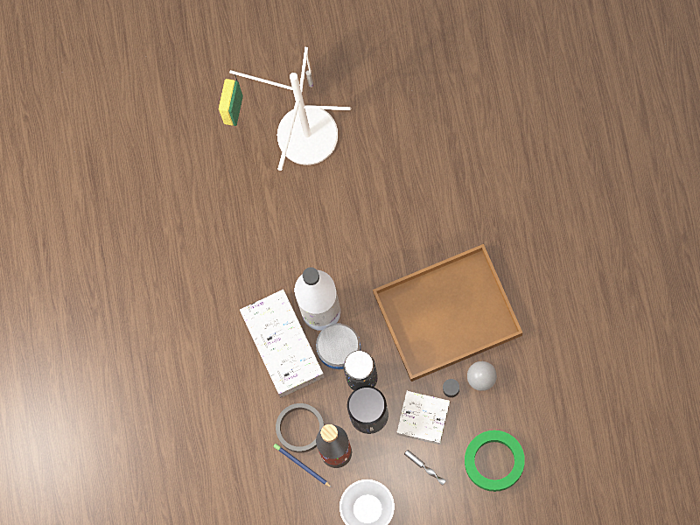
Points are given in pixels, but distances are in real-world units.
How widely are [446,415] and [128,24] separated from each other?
102.1cm

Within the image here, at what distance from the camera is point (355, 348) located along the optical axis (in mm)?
4383

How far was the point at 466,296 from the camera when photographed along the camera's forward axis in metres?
4.429

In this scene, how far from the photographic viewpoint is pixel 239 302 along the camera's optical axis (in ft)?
14.609

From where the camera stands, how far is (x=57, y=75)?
458.3 cm

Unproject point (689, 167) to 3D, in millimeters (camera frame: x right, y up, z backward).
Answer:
(663, 185, -4470)

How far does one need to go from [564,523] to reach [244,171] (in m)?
0.930

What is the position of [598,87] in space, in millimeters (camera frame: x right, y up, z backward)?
(491, 346, -4519)

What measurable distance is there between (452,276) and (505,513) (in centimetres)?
47.0

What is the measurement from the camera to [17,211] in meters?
4.520

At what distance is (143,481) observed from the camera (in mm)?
4379

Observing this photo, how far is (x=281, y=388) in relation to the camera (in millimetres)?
4365

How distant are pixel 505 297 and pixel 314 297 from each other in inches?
15.91

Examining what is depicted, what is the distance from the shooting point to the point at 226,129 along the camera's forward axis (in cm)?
453.8
